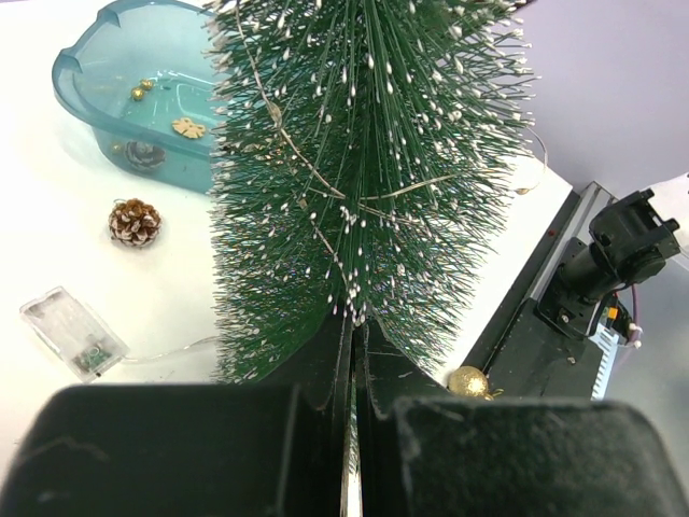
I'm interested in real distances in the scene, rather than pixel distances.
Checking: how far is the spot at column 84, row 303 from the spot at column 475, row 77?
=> 36.0 centimetres.
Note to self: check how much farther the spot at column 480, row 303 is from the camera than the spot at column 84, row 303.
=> 16.3 centimetres.
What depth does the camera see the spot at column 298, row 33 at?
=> 10.4 centimetres.
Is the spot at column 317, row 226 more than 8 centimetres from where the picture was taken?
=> Yes.
